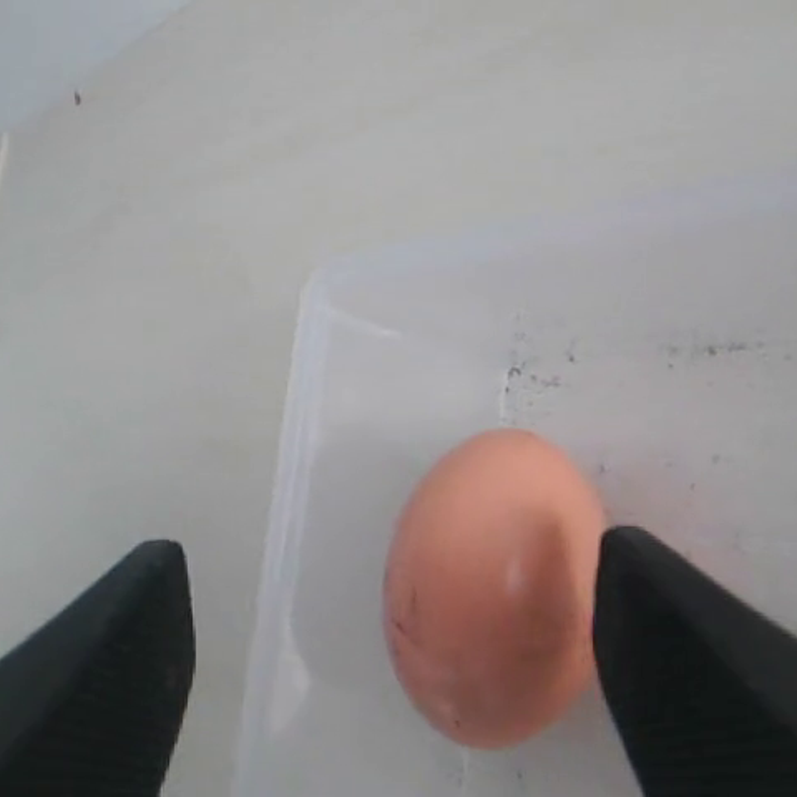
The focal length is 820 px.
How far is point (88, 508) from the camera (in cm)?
36.1
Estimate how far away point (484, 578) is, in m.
0.14
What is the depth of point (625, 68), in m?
0.20
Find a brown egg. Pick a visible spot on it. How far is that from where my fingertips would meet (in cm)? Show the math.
Where the fingertips would meet: at (390, 599), depth ~ 12.0 cm
Brown egg: at (493, 555), depth ~ 13.9 cm
Ahead = object depth - fingertip depth = 13.9 - 12.0 = 1.9 cm
Right of the fingertips ~ 1.8 cm
Down from the fingertips ~ -0.2 cm
Straight-line distance = sqrt(ahead**2 + right**2 + down**2) = sqrt(1.9**2 + 1.8**2 + (-0.2)**2) = 2.6 cm
